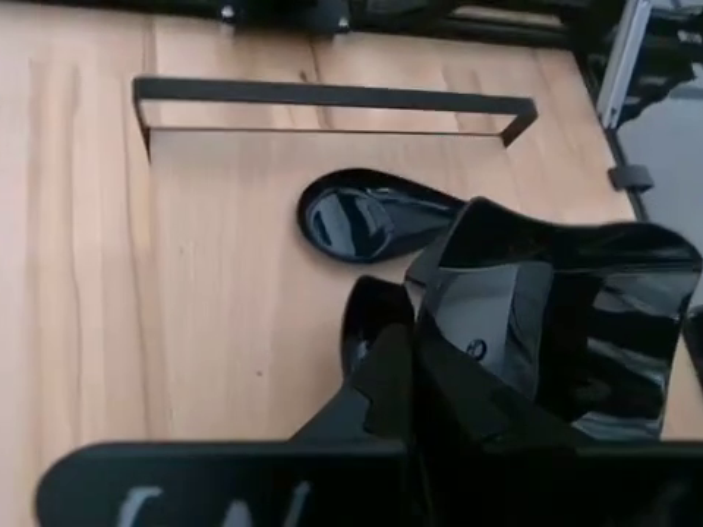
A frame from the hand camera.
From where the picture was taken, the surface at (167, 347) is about 19.2 cm away.
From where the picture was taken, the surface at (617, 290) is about 11.6 cm away.
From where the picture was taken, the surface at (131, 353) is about 32.3 cm away.
